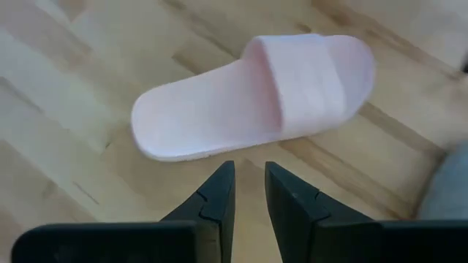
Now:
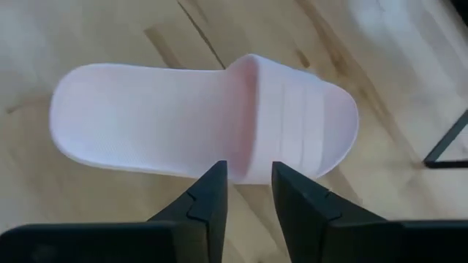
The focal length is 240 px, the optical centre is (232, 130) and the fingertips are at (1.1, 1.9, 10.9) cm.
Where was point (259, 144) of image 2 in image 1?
[286, 105]
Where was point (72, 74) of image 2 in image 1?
[137, 104]
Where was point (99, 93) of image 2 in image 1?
[159, 109]
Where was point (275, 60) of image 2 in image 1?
[276, 34]
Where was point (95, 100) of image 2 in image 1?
[159, 115]
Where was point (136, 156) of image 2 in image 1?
[202, 143]
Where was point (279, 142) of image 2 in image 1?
[302, 98]
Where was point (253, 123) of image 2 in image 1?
[275, 89]
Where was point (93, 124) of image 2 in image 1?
[165, 131]
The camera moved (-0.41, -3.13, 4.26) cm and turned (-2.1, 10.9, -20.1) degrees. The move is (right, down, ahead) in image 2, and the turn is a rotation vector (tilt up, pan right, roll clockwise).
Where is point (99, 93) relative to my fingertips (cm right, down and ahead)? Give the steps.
Match in image 1: (159, 109)
Lens distortion: small
Without the rotation = (159, 109) rotated by (2.1, -10.9, 20.1) degrees = (120, 64)
Parallax in y = 64 - 93 = -29 px
Pixels from centre = 64 - 130 = -66 px
Depth = (focal length * move down - pixels from centre * move ahead) / parallax = (240 * (-3.13) - (-66) * 4.26) / (-29) = (-751.2 - (-281.16)) / (-29) = -470.04 / (-29) = 16.2 cm
Right of the camera: about -9.1 cm
Down from the camera: about -2.6 cm
From the fingertips = (right, down, depth) - fingertips = (-9.1, -2.6, 16.2) - (1.1, 1.9, 10.9) = (-10.2, -4.5, 5.3) cm
Is that point where the fingertips would close? no
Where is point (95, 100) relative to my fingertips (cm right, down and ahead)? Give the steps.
Match in image 1: (159, 115)
Lens distortion: small
Without the rotation = (159, 115) rotated by (2.1, -10.9, 20.1) degrees = (118, 70)
Parallax in y = 70 - 100 = -30 px
Pixels from centre = 70 - 130 = -60 px
Depth = (focal length * move down - pixels from centre * move ahead) / parallax = (240 * (-3.13) - (-60) * 4.26) / (-30) = (-751.2 - (-255.6)) / (-30) = -495.6 / (-30) = 16.5 cm
Right of the camera = (x - centre x) * depth / focal length = (95 - 232) * 16.5 / 240 = -9.4 cm
Down from the camera = (y - centre y) * depth / focal length = (100 - 130) * 16.5 / 240 = -2.1 cm
From the fingertips = (right, down, depth) - fingertips = (-9.4, -2.1, 16.5) - (1.1, 1.9, 10.9) = (-10.5, -4.0, 5.6) cm
Is that point where the fingertips would close? no
